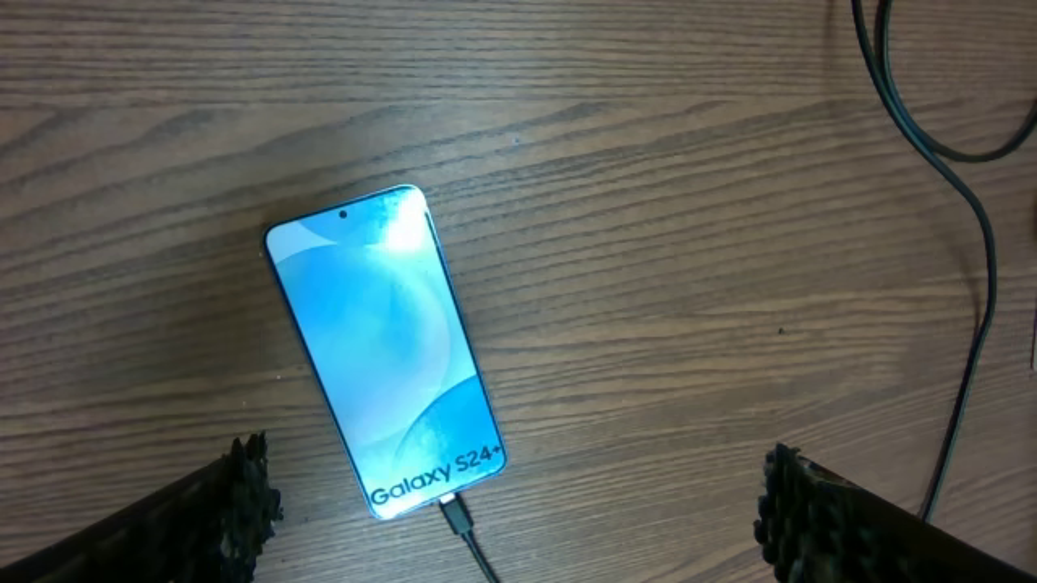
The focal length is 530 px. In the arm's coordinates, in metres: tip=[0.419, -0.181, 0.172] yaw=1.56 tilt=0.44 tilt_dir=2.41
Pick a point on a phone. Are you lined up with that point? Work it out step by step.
Phone: pixel (358, 261)
Spot straight below the gripper: (414, 317)
Offset right in the picture ~ -0.024 m
Offset up in the picture ~ 0.027 m
Picture right, in the arm's axes = (cos(yaw), sin(yaw)) = (cos(1.56), sin(1.56)) = (0.011, 1.000)
Picture up, in the arm's axes = (-sin(yaw), cos(yaw)) = (-1.000, 0.011)
Move = offset right * picture right + offset up * picture up = -0.024 * (0.011, 1.000) + 0.027 * (-1.000, 0.011) = (-0.027, -0.024) m
Target = tip + move = (0.419, -0.181) + (-0.027, -0.024) = (0.392, -0.205) m
Distance to move = sqrt((-0.027)**2 + (-0.024)**2) = 0.036 m
Lined up (within 0.02 m)? 0.036 >= 0.02, so no
